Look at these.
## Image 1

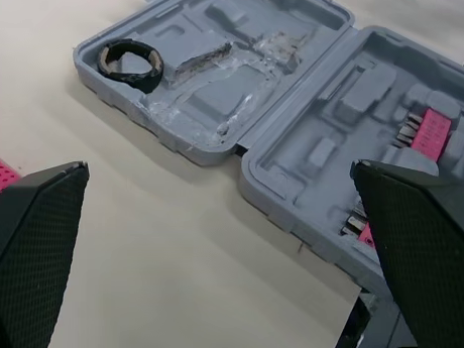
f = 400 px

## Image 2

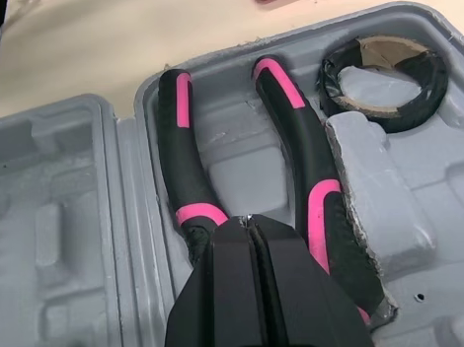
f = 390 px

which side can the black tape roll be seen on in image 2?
Right

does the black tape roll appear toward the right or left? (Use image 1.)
Left

